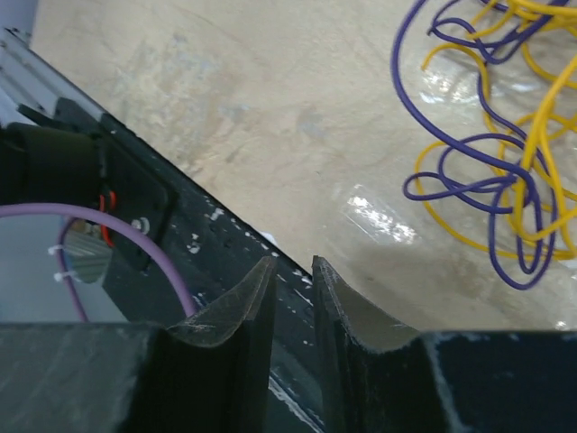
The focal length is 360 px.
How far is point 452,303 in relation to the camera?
154 mm

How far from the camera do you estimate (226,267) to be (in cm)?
22.6

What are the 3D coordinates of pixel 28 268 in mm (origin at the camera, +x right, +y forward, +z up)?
(-308, 403, -53)

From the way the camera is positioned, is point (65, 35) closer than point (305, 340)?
No

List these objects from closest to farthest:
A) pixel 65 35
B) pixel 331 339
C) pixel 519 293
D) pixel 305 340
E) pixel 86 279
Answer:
pixel 331 339 → pixel 519 293 → pixel 305 340 → pixel 86 279 → pixel 65 35

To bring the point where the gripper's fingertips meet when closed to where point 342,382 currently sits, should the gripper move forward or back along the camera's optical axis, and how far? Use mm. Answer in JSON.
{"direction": "back", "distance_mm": 77}

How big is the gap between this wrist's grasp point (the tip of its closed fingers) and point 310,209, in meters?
0.05

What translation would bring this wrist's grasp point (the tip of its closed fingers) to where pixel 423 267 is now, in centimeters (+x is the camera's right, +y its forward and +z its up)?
(5.9, 1.1, -0.3)

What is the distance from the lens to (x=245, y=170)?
0.22 metres

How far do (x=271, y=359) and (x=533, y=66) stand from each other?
0.19m

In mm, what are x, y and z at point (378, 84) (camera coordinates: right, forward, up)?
(40, 171, 67)

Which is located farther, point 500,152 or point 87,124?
point 87,124

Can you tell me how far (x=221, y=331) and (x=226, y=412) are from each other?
0.61 inches

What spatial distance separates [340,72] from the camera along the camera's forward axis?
18.2 cm

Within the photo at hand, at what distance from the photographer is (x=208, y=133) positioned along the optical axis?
9.35 inches

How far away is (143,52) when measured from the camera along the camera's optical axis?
0.28 meters

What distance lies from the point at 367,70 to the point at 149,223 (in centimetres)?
18.2

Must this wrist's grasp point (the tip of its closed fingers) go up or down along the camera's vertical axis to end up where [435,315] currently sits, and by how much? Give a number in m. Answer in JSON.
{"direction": "down", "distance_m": 0.024}

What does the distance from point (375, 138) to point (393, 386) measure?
142 mm

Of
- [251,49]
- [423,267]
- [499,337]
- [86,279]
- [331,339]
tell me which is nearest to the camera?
[499,337]

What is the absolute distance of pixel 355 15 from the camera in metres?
0.18

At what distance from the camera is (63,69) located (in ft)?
1.17

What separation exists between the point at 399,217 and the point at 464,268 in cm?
3.6

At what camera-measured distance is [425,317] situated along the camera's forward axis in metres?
0.16

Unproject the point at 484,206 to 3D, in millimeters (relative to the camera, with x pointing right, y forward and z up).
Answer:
(77, 143, 6)

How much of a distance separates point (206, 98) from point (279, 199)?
93 mm

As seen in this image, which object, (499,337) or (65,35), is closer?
(499,337)
